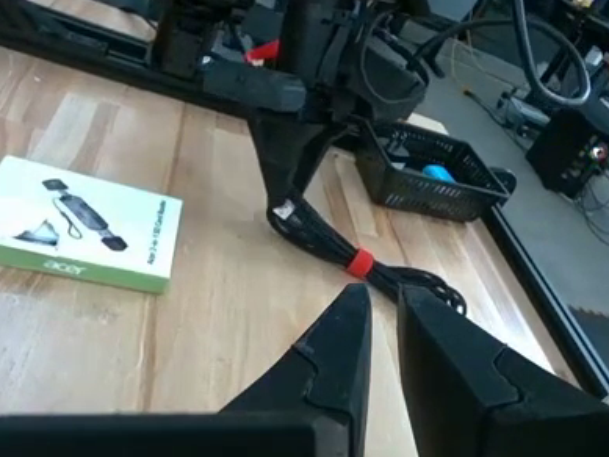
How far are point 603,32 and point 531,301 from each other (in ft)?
12.32

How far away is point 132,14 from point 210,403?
20.76 inches

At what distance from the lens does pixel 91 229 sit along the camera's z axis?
1.071ft

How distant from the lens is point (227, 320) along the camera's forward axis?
33.1cm

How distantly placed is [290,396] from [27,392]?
0.780ft

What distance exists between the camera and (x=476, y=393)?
0.206 ft

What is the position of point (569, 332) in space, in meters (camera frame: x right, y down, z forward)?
(0.239, 0.094, 0.441)

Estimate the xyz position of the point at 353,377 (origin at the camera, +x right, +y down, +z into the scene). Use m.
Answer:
(0.006, 0.019, 0.066)

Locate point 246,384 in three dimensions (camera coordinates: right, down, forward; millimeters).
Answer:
(-33, 90, 299)

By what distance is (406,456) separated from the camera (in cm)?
30.0

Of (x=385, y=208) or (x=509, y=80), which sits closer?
(x=385, y=208)

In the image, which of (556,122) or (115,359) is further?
(556,122)

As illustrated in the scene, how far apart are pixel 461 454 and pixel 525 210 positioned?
3.04m

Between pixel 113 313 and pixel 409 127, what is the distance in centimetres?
37.8

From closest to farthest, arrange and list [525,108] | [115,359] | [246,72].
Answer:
[115,359] < [246,72] < [525,108]

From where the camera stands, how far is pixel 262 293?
360 mm

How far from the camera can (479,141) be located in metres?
3.43

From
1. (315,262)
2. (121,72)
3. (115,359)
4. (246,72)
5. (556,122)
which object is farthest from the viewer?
(556,122)

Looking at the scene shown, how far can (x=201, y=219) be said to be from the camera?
1.299 feet

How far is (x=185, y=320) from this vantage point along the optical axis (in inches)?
12.55

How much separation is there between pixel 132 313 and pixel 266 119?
0.504 ft

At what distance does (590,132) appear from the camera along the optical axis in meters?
3.06

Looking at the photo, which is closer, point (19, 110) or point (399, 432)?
point (399, 432)
